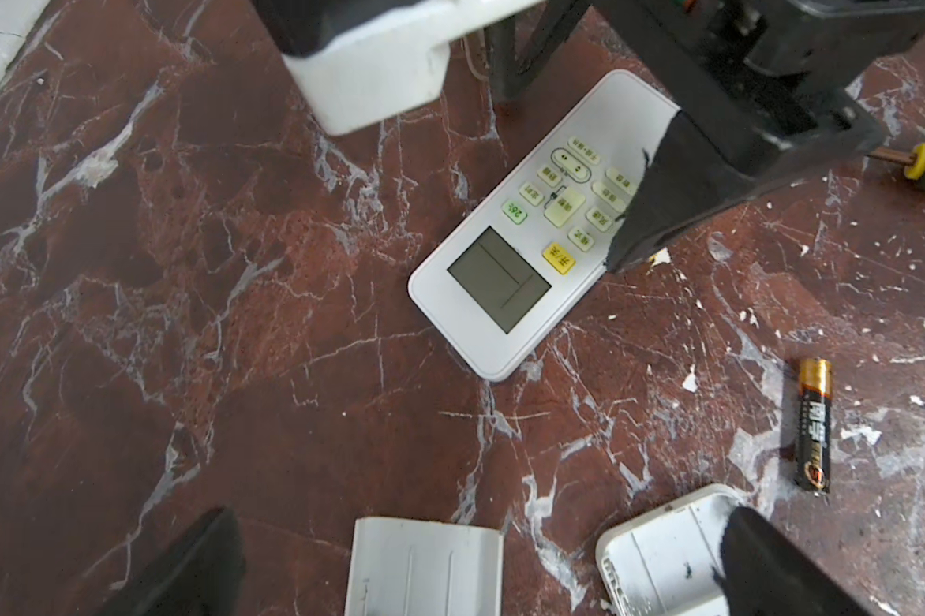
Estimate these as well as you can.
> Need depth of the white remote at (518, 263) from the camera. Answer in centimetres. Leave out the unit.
21.3
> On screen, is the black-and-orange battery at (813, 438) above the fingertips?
yes
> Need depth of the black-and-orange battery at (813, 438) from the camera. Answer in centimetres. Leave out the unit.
18.1
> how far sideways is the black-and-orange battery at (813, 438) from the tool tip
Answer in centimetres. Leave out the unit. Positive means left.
-11.5
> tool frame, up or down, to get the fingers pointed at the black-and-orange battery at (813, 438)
down
